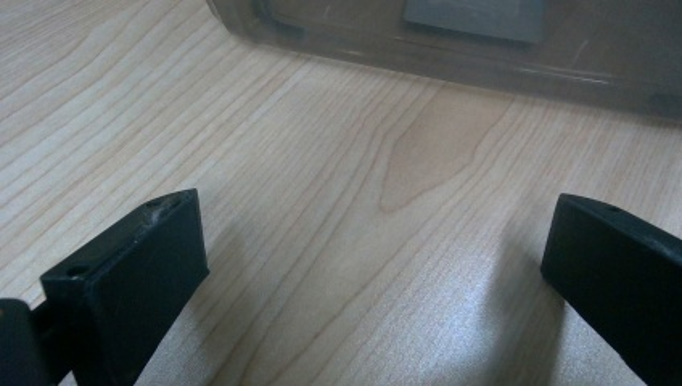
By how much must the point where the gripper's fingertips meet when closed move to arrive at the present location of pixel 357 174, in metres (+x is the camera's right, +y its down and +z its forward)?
(-0.004, -0.013, -0.006)

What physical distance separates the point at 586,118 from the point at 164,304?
137mm

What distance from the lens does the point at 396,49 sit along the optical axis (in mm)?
130

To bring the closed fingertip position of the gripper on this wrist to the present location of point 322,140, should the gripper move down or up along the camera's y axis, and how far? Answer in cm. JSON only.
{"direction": "up", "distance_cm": 2.4}

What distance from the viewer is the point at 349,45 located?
13.1cm

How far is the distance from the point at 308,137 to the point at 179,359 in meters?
0.071

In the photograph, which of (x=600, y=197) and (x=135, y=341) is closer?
(x=135, y=341)

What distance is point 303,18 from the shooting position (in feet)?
0.449

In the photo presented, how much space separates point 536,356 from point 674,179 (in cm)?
7.4

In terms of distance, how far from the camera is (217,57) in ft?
0.419

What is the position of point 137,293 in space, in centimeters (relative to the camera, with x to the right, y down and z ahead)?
(-3.7, 1.8, 6.3)

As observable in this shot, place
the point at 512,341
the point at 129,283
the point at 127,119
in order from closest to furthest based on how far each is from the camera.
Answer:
the point at 129,283 < the point at 512,341 < the point at 127,119

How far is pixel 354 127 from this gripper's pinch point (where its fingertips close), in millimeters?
29

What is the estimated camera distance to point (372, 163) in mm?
109

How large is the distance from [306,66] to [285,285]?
78mm

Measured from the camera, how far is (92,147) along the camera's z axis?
0.111 meters

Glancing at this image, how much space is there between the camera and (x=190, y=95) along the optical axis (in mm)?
120

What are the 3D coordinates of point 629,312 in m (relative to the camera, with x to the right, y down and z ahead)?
(0.054, 0.022, 0.065)

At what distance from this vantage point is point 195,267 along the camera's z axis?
0.086 m

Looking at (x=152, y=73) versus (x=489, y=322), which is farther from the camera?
(x=152, y=73)

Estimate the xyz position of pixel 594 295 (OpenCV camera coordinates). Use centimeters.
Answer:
(5.2, 2.1, 7.2)

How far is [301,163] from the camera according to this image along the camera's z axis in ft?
0.358

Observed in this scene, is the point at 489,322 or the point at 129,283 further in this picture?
the point at 489,322

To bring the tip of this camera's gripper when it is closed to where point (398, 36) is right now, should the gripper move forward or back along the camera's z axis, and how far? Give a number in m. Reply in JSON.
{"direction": "forward", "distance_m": 0.020}

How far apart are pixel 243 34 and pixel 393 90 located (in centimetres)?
6.2

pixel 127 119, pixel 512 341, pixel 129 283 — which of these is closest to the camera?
pixel 129 283

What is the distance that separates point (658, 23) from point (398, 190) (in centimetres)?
12.8
